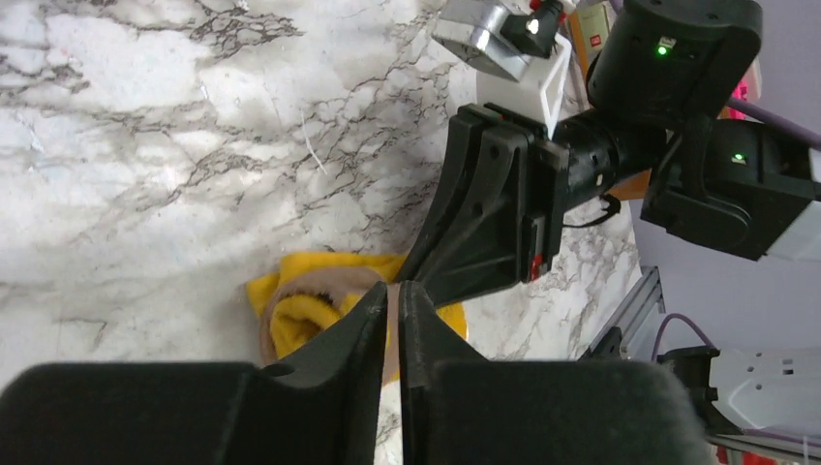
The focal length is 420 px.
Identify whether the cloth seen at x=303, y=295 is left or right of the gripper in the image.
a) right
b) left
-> b
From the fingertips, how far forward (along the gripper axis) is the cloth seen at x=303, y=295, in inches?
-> 1.1 in
